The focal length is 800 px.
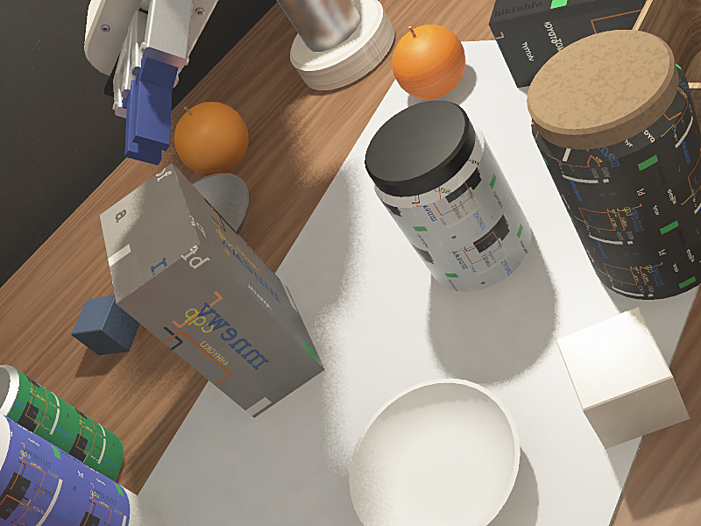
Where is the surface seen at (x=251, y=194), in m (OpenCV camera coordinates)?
(-0.096, -0.067, 0.782)

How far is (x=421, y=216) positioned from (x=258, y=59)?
0.499m

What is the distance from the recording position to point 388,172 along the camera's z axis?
1.659 feet

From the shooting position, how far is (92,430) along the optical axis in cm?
62.1

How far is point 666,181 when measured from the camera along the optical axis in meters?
0.422

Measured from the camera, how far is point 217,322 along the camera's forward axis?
53.4 centimetres

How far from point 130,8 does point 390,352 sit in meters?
0.286

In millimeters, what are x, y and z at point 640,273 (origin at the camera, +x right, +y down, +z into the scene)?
(171, 6, 476)

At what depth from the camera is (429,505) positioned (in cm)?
48.6

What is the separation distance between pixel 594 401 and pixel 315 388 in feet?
0.746

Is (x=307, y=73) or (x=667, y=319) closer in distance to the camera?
(x=667, y=319)

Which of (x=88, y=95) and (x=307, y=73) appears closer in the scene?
(x=307, y=73)

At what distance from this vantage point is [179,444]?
2.045 ft

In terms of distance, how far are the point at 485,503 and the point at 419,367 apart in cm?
11.6

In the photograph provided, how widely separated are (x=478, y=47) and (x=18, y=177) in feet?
1.740

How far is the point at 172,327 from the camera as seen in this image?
52.3 centimetres

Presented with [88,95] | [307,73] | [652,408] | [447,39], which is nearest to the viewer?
[652,408]

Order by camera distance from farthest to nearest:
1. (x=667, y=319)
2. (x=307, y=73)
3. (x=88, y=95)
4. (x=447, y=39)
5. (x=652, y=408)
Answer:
1. (x=88, y=95)
2. (x=307, y=73)
3. (x=447, y=39)
4. (x=667, y=319)
5. (x=652, y=408)

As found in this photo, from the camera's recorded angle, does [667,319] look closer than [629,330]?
No

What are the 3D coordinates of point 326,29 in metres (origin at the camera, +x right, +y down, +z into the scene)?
(-0.024, -0.228, 0.787)

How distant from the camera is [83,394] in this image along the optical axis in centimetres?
72.1

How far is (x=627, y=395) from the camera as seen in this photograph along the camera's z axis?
16.59 inches

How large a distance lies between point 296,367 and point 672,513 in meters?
0.269
